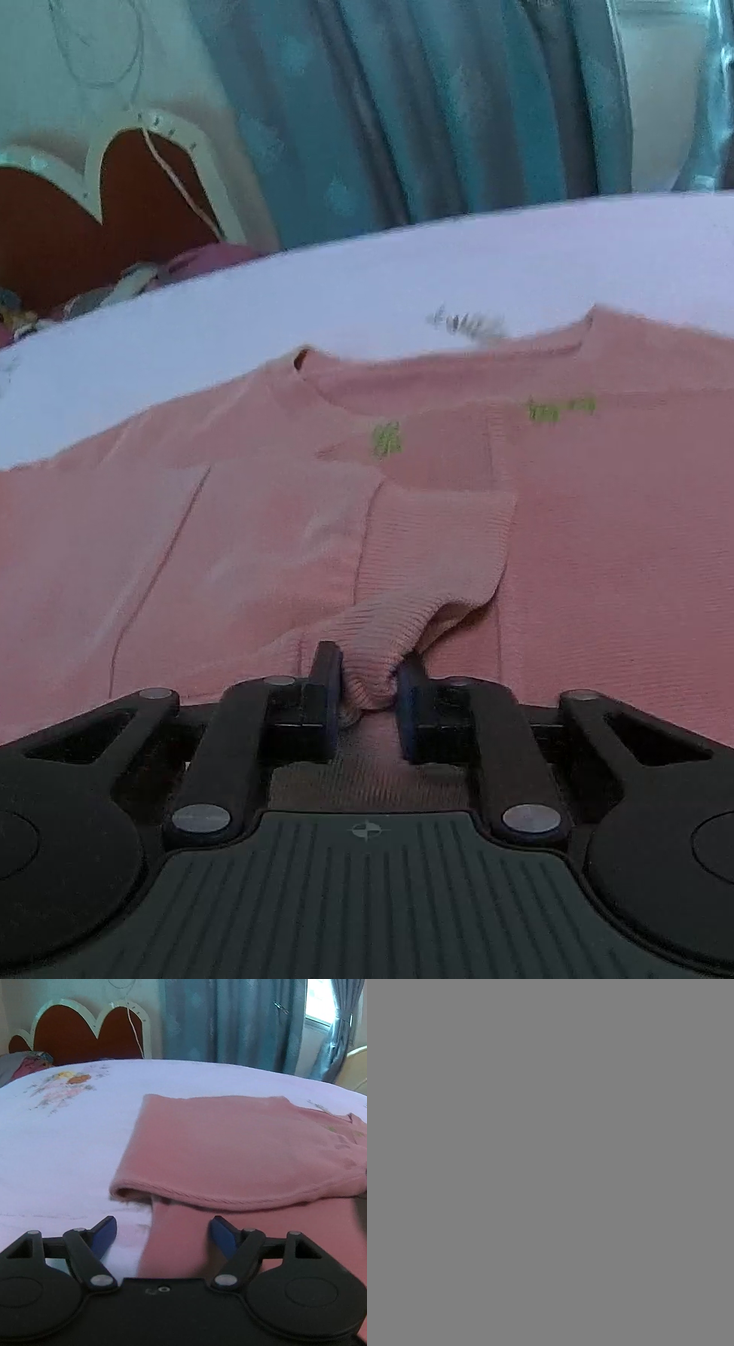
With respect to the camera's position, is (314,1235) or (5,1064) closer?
(314,1235)

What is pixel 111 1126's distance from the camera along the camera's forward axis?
9.87 inches

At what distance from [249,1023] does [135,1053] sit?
0.741 m

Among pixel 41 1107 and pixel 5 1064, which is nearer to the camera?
pixel 41 1107

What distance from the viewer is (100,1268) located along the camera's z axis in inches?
2.49

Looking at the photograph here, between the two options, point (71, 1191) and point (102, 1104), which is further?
point (102, 1104)

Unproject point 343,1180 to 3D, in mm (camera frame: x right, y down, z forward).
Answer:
(163, 16, 166)

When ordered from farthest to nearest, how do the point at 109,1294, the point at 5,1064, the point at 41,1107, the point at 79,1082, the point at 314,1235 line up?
1. the point at 5,1064
2. the point at 79,1082
3. the point at 41,1107
4. the point at 314,1235
5. the point at 109,1294

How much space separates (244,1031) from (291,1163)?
3.816 ft

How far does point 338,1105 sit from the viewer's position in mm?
356

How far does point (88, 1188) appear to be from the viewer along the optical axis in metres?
0.172

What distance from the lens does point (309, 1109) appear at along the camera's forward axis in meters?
0.308

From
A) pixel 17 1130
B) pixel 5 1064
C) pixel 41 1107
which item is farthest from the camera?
pixel 5 1064

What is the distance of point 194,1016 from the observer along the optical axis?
99.7cm

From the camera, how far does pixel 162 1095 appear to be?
32.0 cm

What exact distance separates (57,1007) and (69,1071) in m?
1.195

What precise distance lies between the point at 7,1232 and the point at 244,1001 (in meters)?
1.349

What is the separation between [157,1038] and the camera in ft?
3.863

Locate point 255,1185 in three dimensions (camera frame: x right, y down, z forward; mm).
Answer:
(61, 18, 168)

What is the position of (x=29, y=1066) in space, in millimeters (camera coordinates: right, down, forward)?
(-987, -650, 999)

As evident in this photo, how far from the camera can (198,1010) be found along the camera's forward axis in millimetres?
968

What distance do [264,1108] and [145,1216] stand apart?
0.244 m

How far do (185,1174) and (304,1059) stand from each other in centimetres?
141.0
